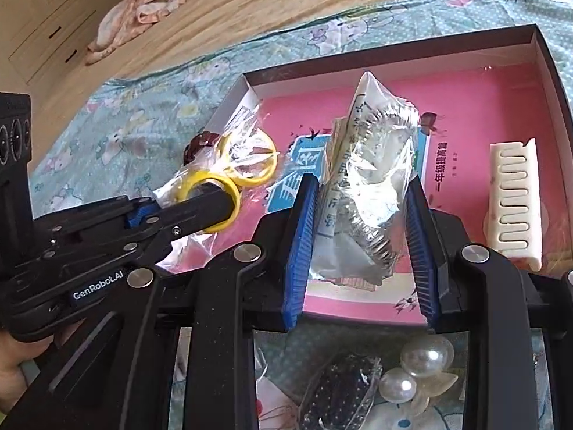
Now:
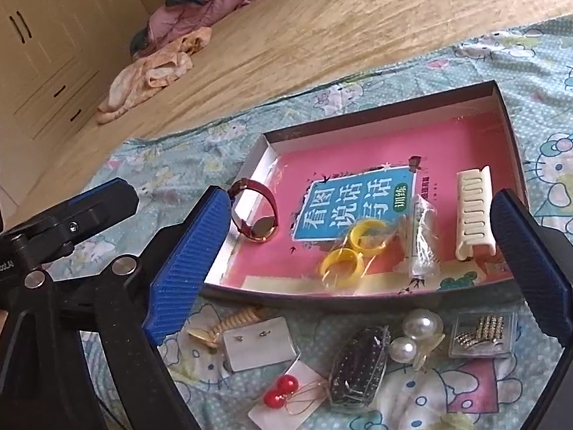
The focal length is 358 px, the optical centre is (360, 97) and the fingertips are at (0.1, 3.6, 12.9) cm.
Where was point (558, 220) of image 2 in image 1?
out of view
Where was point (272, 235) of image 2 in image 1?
[243, 204]
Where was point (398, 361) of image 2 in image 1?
[391, 401]
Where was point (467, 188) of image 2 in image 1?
[506, 169]
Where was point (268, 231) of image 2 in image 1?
[238, 199]
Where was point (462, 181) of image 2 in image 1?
[499, 159]
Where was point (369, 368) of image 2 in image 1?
[351, 405]
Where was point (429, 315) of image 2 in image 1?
[438, 344]
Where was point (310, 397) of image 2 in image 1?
[276, 425]
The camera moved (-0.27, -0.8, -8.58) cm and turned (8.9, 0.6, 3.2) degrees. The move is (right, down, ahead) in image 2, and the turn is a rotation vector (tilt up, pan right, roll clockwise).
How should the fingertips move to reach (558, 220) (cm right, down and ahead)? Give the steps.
Same point in image 1: out of view, so can't triangulate
Depth by eye ≈ 23.5 cm
Right of the camera ≈ 15.4 cm
Down from the camera ≈ 9.6 cm
From the fingertips = (right, down, depth) − fingertips = (15.4, 9.6, 23.5) − (0.1, 3.6, 12.9) = (15.3, 6.0, 10.6) cm
Between the fingers? no
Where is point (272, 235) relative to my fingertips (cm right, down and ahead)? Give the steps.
Same point in image 1: (243, 204)
Lens distortion: too large to triangulate
Depth by eye ≈ 33.9 cm
Right of the camera ≈ -8.9 cm
Down from the camera ≈ 14.1 cm
From the fingertips = (right, down, depth) − fingertips = (-8.9, 14.1, 33.9) − (0.1, 3.6, 12.9) = (-9.0, 10.5, 21.0) cm
Between the fingers? no
